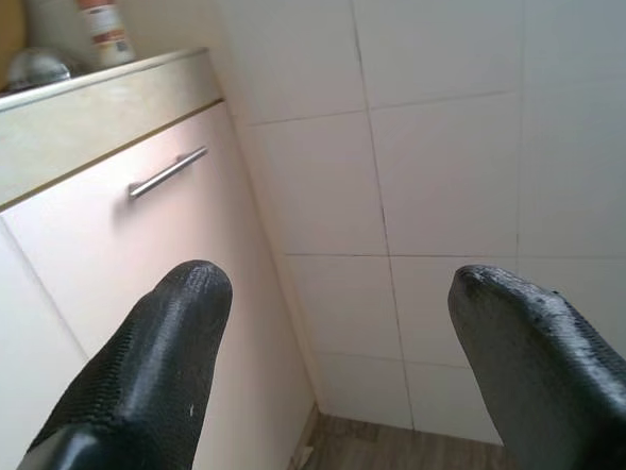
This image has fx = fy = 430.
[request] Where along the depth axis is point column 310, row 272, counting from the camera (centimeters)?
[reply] 76.9cm
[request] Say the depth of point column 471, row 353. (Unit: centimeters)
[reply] 9.5cm
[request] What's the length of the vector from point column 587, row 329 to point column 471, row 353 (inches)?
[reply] 1.3in
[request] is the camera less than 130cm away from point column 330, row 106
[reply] yes
